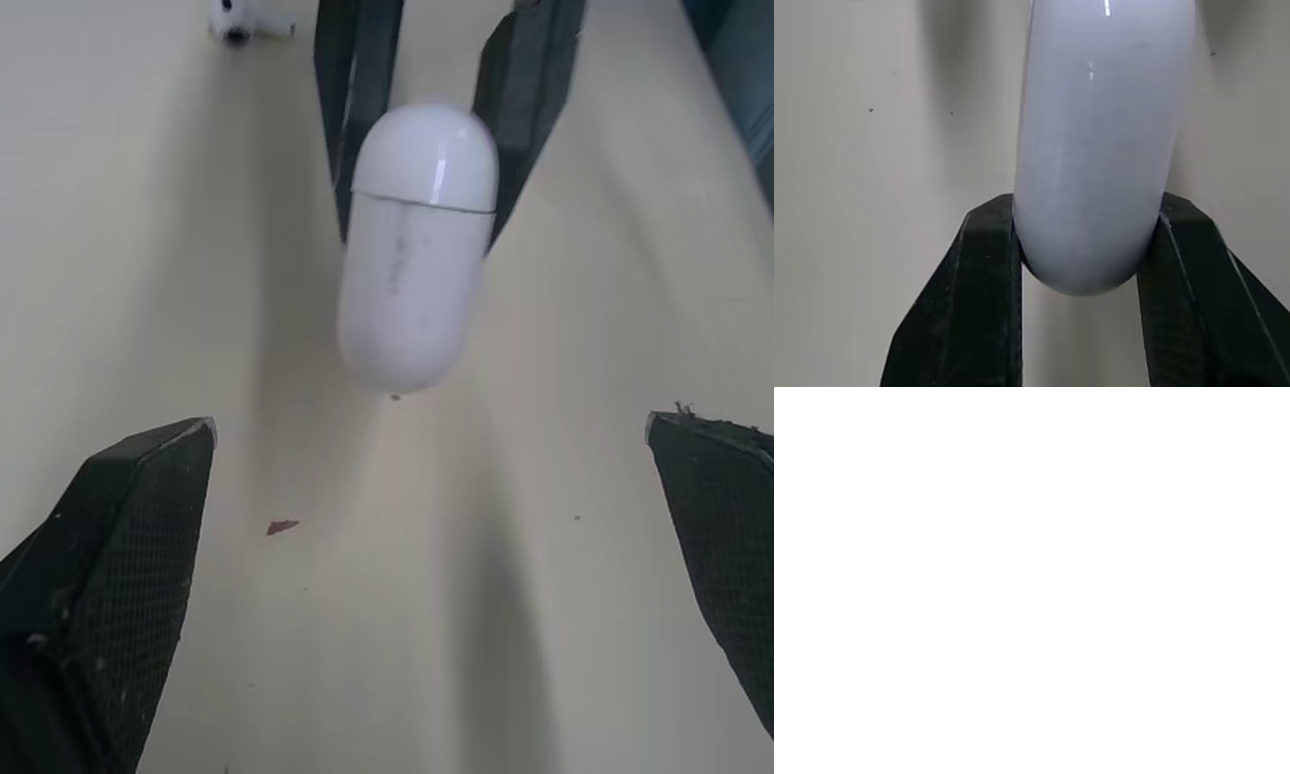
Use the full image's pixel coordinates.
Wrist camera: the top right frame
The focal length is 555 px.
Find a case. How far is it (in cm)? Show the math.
Pixel: (1102, 94)
Edge pixels: (1020, 101), (1176, 118)
Span in pixels = √((1176 − 1020)² + (118 − 101)²) = 157 px
Physical span ≈ 2.1 cm
Depth = focal length × physical span / span in pixels = 555 × 2.1 / 157 = 7.4 cm
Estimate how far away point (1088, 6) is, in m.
0.07
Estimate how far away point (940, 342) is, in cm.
6.4
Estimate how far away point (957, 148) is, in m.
0.14
